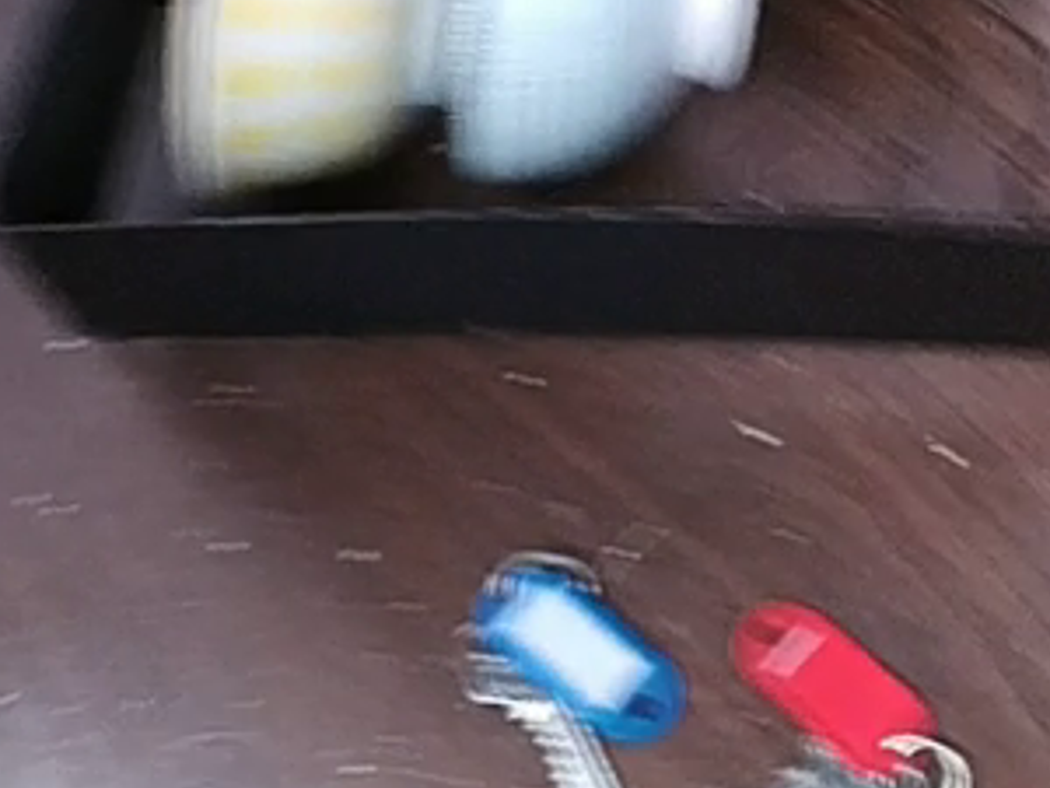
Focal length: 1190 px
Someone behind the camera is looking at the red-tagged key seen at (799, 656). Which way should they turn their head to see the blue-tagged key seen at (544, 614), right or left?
left
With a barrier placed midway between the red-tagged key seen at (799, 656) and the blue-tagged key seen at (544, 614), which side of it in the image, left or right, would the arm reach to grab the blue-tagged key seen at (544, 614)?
left
